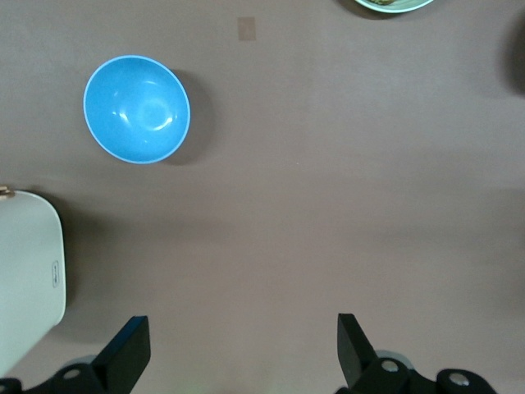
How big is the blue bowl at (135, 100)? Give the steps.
Physical size ≈ 13.4 cm
Opposite edges: (100, 145), (172, 73)
Size in pixels = √((172 - 100)² + (145 - 73)²) = 102 px
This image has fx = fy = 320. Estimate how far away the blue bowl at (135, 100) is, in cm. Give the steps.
Distance = focal length · physical size / size in pixels = 320 · 13.4 / 102 = 42.0 cm
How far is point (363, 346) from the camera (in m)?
0.117
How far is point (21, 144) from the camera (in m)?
0.462
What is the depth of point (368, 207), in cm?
51.1
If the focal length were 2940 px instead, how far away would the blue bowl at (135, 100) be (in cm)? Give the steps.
Distance = focal length · physical size / size in pixels = 2940 · 13.4 / 102 = 386.2 cm
